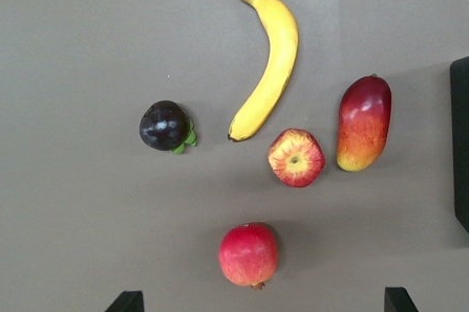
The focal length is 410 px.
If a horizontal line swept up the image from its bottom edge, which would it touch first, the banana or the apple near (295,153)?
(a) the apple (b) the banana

a

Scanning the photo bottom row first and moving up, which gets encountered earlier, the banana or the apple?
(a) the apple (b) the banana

a

